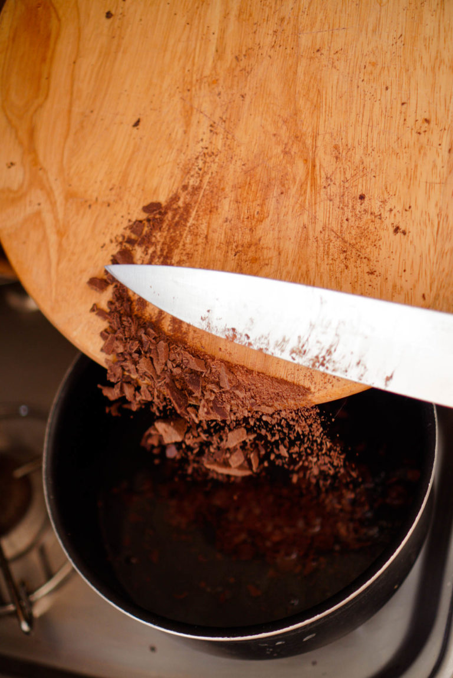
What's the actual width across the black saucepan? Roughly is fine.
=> 17 cm
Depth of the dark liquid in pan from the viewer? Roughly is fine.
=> 29 cm
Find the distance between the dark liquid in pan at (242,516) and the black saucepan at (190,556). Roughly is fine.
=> 3 cm
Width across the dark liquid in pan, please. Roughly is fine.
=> 15 cm
